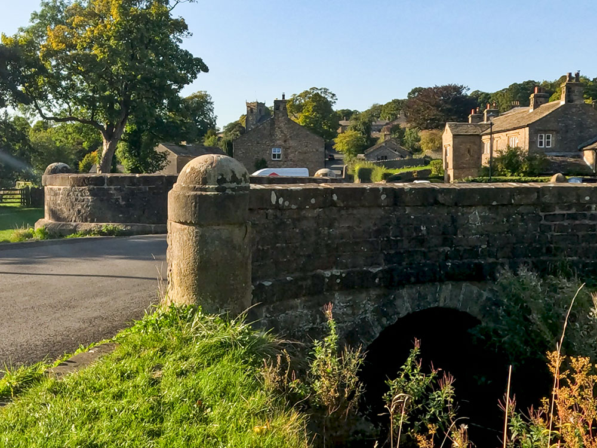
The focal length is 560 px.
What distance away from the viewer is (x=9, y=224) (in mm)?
20641

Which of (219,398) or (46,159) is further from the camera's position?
(46,159)

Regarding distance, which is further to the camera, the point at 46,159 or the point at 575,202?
the point at 46,159

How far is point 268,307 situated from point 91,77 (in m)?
25.2

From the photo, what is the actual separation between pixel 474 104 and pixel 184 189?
71608 mm

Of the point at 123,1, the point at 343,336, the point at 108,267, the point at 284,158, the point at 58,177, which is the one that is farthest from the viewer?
the point at 284,158

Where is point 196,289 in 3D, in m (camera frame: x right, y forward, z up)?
(-0.91, 4.96, -0.58)

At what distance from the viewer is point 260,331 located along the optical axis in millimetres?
5086

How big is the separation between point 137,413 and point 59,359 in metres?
1.32

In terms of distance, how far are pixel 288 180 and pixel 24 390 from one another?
10.5 metres

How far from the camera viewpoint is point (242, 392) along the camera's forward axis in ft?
12.6

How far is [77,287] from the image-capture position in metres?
7.37

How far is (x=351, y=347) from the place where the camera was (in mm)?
6277

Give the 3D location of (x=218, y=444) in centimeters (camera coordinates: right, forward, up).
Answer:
(-47, 327, -129)

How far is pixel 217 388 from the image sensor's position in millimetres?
3812

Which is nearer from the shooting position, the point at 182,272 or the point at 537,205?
the point at 182,272

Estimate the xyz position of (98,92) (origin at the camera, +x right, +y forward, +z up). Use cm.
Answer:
(-990, 2764, 650)

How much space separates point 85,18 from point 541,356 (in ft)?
95.6

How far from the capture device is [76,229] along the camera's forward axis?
13203mm

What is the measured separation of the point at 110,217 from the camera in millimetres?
13219

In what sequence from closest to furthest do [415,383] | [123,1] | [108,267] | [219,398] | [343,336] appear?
1. [219,398]
2. [415,383]
3. [343,336]
4. [108,267]
5. [123,1]

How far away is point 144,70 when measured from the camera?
26.7 meters

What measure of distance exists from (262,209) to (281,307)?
3.49 feet
